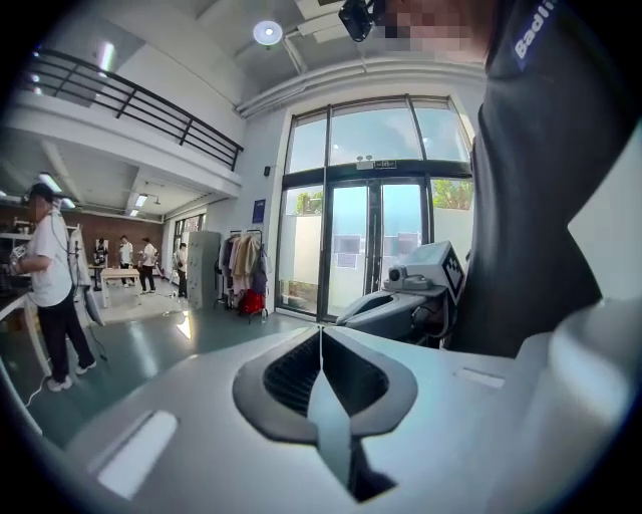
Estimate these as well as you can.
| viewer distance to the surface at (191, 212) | 3868 millimeters |
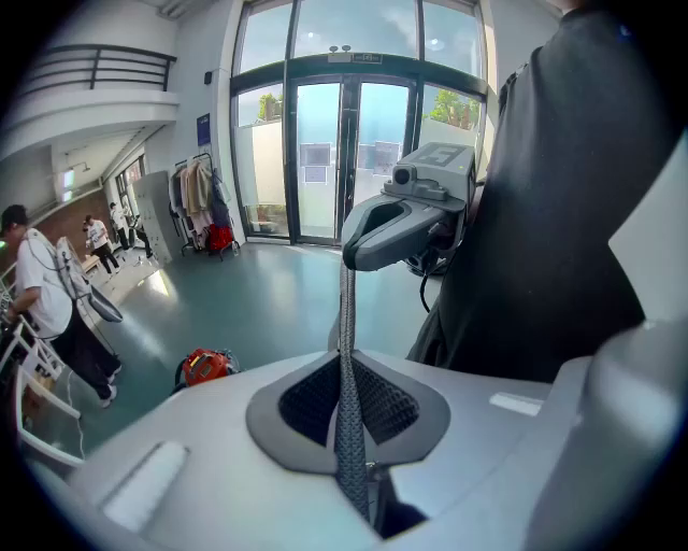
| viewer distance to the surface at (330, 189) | 2074 millimeters |
